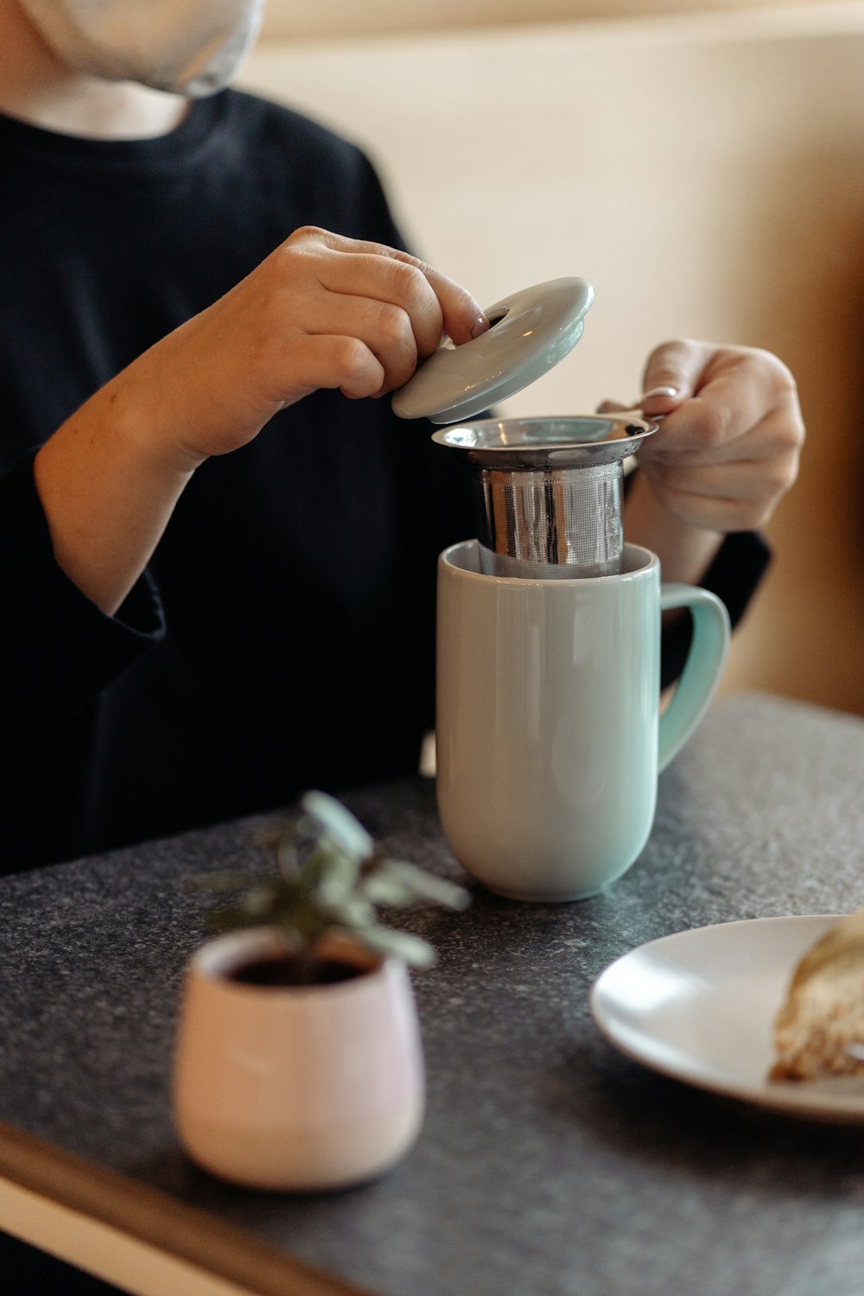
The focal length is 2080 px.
What's the distance from my viewpoint to the pink ceramic plant pot at (295, 1068), in centimetres? Roughly 61.7 centimetres.
What's the camera depth reading for the ceramic lid at (498, 354), in centimetres? Approximately 77.5 centimetres.
How far into the scene is the small green plant at (331, 888), counting from the camera, in centimetres? It's roughly 63.0 centimetres from the lens.
